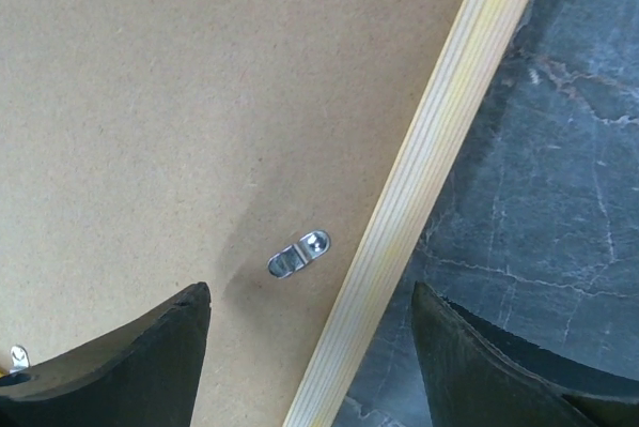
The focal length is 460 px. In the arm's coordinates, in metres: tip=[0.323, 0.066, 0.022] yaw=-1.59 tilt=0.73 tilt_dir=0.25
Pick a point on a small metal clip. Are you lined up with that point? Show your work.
Small metal clip: pixel (313, 245)
Where the gripper would land if lowered vertically: (314, 286)
Offset right in the image ≈ 0.000 m
Offset up in the image ≈ 0.014 m
Image right, in the arm's axes = (cos(yaw), sin(yaw)) = (cos(-1.59), sin(-1.59)) = (-0.019, -1.000)
Image up, in the arm's axes = (-sin(yaw), cos(yaw)) = (1.000, -0.019)
Move = offset right × image right + offset up × image up = 0.000 × (-0.019, -1.000) + 0.014 × (1.000, -0.019) = (0.014, 0.000) m
New position = tip + move = (0.323, 0.066) + (0.014, 0.000) = (0.337, 0.066) m
Length of the move = √(0.014² + 0.000²) = 0.014 m
Lined up (within 0.02 m)? 0.014 < 0.02, so yes
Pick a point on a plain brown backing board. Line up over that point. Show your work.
Plain brown backing board: pixel (124, 130)
Where the gripper would land if lowered vertically: (314, 286)
Offset right in the image ≈ -0.066 m
Offset up in the image ≈ 0.053 m
Image right, in the arm's axes = (cos(yaw), sin(yaw)) = (cos(-1.59), sin(-1.59)) = (-0.019, -1.000)
Image up, in the arm's axes = (-sin(yaw), cos(yaw)) = (1.000, -0.019)
Move = offset right × image right + offset up × image up = -0.066 × (-0.019, -1.000) + 0.053 × (1.000, -0.019) = (0.054, 0.065) m
New position = tip + move = (0.323, 0.066) + (0.054, 0.065) = (0.377, 0.131) m
Length of the move = √(0.054² + 0.065²) = 0.085 m
Already lined up (within 0.02 m)? 0.085 ≥ 0.02, so no
